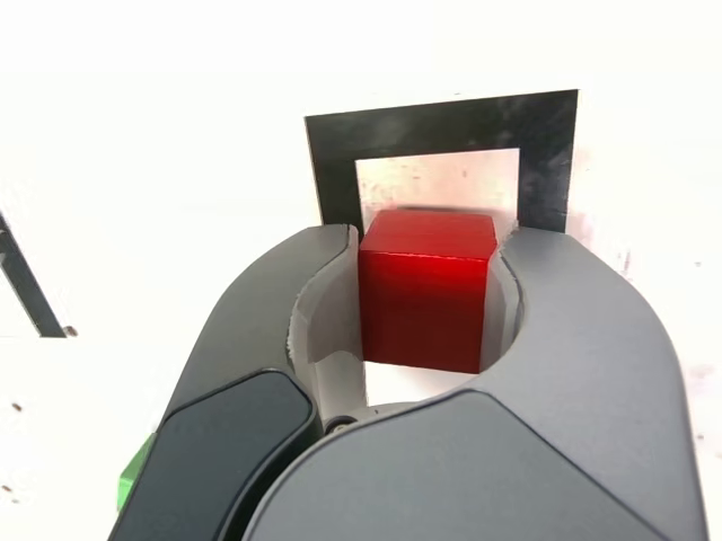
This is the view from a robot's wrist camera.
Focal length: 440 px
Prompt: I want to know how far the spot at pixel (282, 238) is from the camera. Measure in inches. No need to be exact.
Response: 8

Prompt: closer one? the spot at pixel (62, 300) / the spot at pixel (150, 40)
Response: spot at pixel (150, 40)

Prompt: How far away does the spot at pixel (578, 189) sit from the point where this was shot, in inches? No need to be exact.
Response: 6

